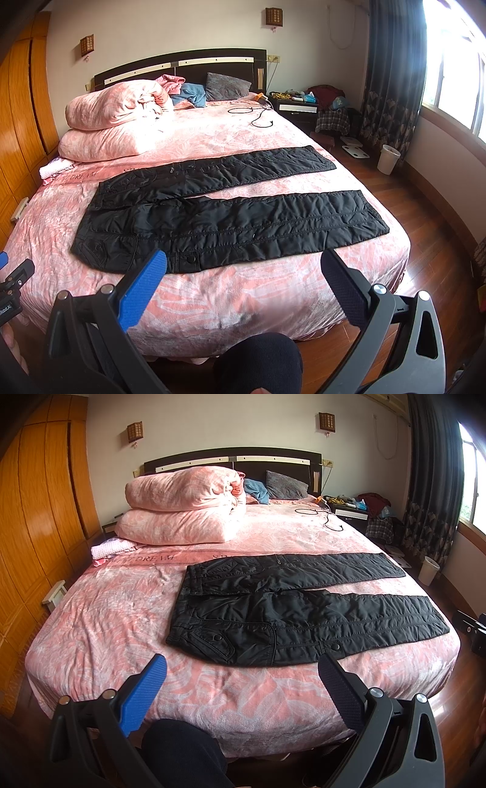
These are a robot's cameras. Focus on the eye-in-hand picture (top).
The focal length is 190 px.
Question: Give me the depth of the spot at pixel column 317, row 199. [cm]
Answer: 52.3 centimeters

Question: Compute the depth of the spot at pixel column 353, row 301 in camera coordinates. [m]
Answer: 0.070 meters

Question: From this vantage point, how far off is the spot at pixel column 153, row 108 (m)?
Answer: 0.879 meters

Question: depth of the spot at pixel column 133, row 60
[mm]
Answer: 1286 millimeters

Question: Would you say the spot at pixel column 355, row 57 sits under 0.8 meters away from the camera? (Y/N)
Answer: N

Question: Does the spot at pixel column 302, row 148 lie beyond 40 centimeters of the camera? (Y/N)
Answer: Y

